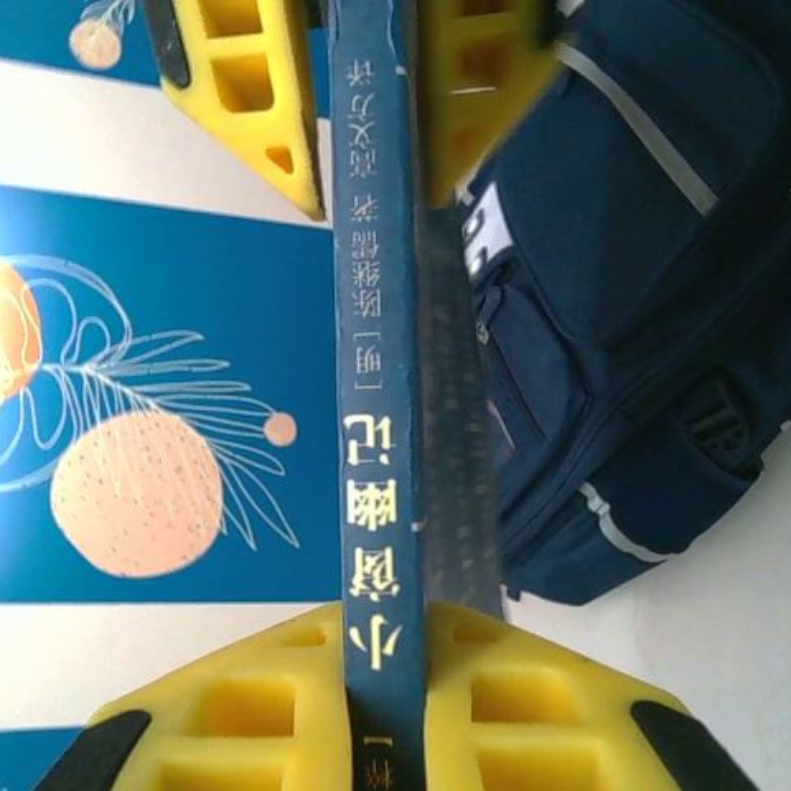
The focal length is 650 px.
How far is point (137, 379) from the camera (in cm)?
67.5
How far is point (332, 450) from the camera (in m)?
0.728
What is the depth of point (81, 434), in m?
0.660
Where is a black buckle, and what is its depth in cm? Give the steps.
Location: (712, 411)
Edges: (697, 386), (740, 451)
Size in the image = sqrt((740 - 697)^2 + (451 - 386)^2) = 78 px
Actual size: about 3.9 cm
Depth = focal length * actual size / size in the image = 650 * 3.9 / 78 = 32.5 cm
